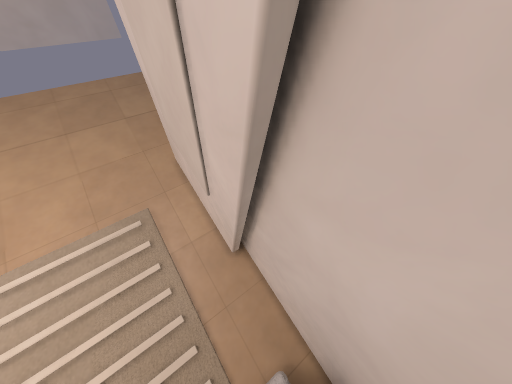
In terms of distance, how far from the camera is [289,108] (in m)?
0.302

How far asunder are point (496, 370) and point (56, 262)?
154.6cm

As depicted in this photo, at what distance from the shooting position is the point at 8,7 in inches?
62.80

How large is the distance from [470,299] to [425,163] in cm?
16.9

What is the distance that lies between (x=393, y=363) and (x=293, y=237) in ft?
1.076

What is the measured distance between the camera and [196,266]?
3.489 feet

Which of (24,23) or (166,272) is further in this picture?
(24,23)

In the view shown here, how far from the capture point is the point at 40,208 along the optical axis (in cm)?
110.3

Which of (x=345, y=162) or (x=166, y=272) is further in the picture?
(x=166, y=272)

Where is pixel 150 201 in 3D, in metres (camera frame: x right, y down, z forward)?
(-0.710, 0.064, 1.218)

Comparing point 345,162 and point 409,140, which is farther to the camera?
point 345,162

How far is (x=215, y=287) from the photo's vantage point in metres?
1.025

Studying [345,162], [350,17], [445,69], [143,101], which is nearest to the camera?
[445,69]

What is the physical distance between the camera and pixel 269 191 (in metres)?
0.505

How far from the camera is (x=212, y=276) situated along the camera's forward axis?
3.443ft

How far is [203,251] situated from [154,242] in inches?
11.60

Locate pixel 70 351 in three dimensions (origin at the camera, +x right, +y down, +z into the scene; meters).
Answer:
(-0.836, 0.719, 0.815)

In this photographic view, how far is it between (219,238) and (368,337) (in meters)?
0.891

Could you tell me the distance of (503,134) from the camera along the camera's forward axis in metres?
0.136

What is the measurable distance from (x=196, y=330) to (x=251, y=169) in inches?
37.64

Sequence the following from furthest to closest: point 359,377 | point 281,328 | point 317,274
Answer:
point 281,328 > point 359,377 > point 317,274

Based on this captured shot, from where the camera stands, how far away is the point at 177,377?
0.821 metres

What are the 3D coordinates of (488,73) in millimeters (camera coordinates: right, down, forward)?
(166, -85, 129)
